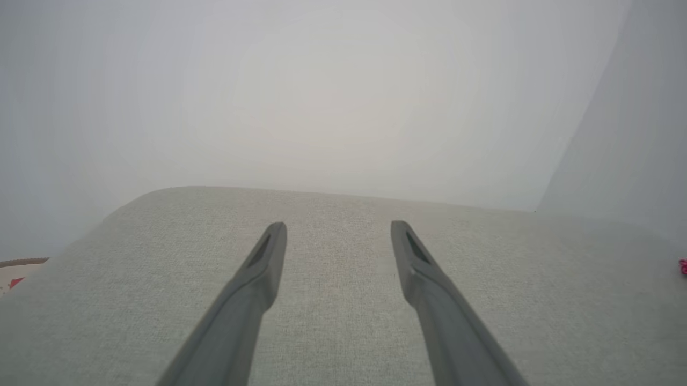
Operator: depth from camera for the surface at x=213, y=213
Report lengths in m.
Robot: approx. 0.388 m
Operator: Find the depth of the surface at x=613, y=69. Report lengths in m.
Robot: approx. 0.594 m
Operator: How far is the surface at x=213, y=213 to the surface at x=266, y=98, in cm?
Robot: approx. 32.2 cm
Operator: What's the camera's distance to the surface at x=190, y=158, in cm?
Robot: approx. 63.6 cm
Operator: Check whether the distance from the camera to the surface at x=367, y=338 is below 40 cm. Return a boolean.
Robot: true
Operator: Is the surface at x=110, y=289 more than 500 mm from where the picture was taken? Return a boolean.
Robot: false
